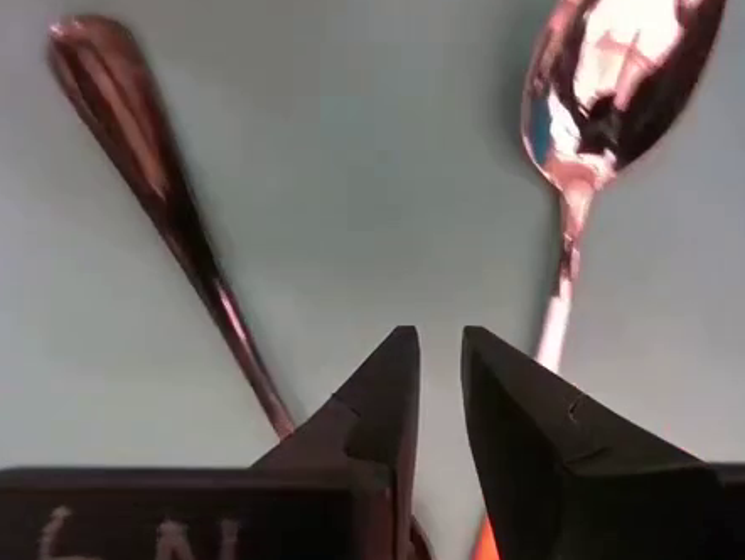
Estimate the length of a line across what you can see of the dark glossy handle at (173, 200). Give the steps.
Physical size ≈ 9.3 cm
Opposite edges: (72, 17), (274, 381)
Size in the image = √((274 − 72)² + (381 − 17)²) = 416 px
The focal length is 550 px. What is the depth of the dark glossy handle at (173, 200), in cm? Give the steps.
Distance from the camera = focal length × physical size / size in the image = 550 × 9.3 / 416 = 12.3 cm
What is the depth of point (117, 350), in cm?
13.8
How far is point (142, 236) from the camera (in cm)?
12.9
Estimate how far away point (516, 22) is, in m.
0.117
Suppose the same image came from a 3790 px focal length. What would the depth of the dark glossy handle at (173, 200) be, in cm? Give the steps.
Distance from the camera = focal length × physical size / size in the image = 3790 × 9.3 / 416 = 84.7 cm
